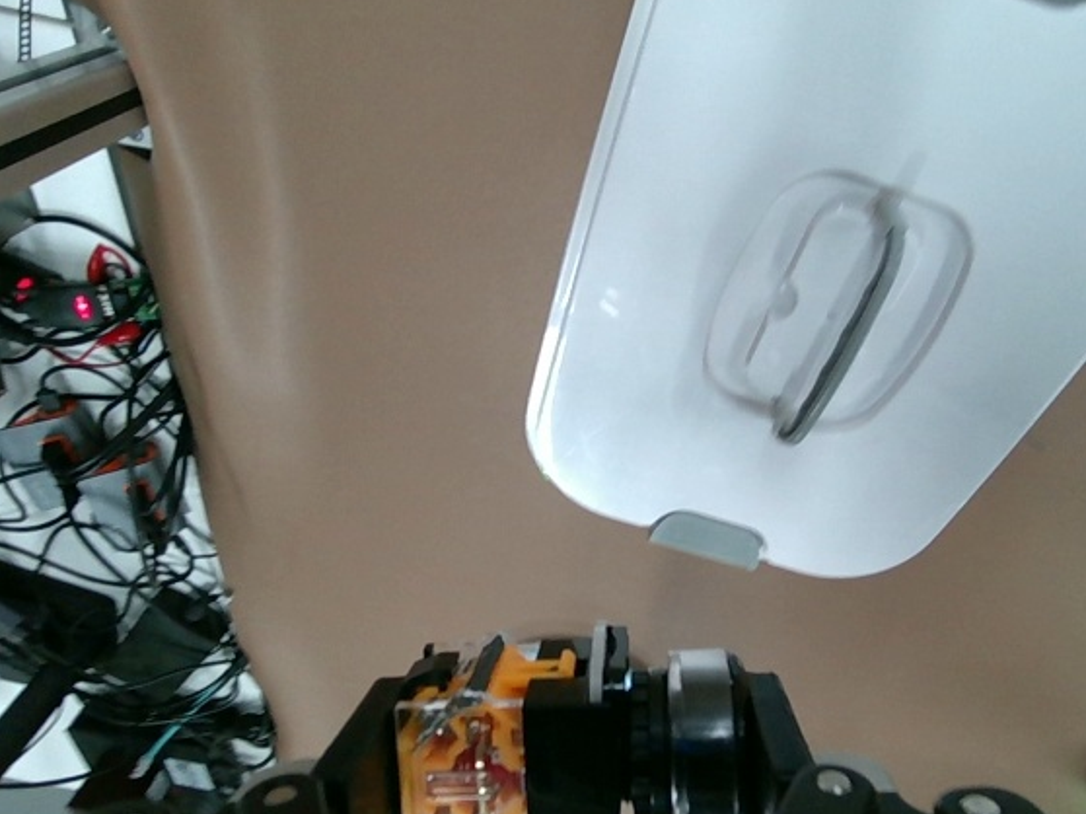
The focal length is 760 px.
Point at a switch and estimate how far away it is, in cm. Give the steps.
Pixel: (76, 308)
Endpoints: (18, 305), (108, 305)
Span in the image = 108 − 18 = 90 px
Physical span ≈ 6.8 cm
Distance = focal length × physical span ÷ span in the image = 760 × 6.8 ÷ 90 = 57.4 cm
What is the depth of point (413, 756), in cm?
13.4
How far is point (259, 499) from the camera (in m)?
0.69
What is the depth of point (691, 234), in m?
0.32
